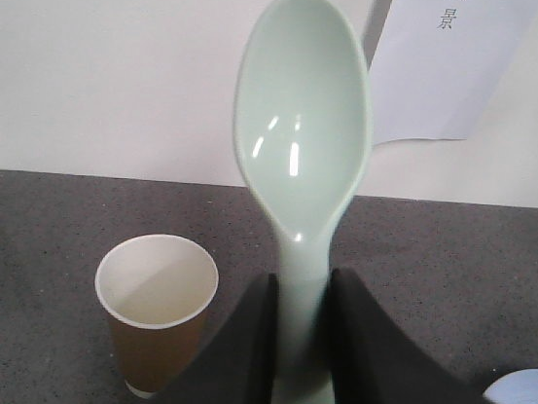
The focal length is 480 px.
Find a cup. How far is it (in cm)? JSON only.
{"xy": [157, 281], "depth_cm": 39.3}
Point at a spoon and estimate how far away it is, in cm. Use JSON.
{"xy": [304, 113], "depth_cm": 13.1}
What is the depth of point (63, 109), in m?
0.561
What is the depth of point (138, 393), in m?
0.414
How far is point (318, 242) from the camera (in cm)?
11.4
